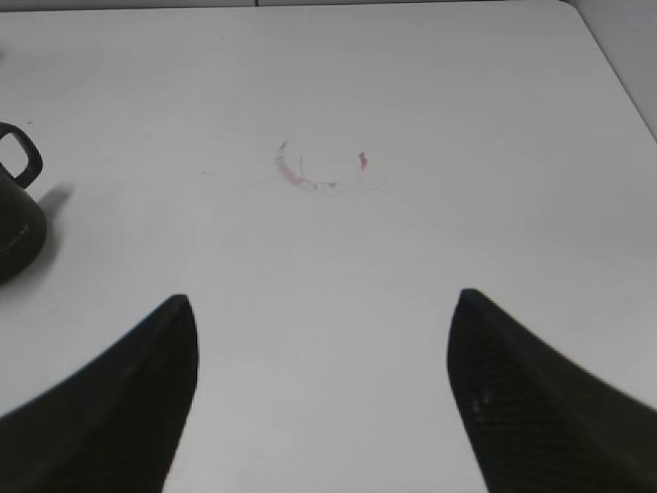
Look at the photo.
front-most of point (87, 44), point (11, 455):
Point (11, 455)
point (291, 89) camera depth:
519 mm
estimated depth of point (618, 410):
73 mm
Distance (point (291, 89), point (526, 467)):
478 mm
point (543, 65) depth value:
537 mm
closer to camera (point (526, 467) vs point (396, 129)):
Point (526, 467)
